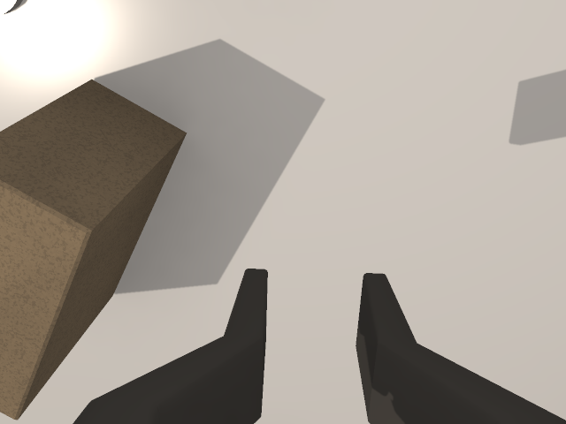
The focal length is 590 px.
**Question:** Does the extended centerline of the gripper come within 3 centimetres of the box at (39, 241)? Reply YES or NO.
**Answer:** NO

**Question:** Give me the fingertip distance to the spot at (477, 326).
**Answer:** 10.4 centimetres

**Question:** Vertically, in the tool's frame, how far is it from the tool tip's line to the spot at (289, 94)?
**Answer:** up by 2.3 centimetres

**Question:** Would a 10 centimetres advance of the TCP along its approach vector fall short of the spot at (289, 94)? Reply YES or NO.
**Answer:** NO

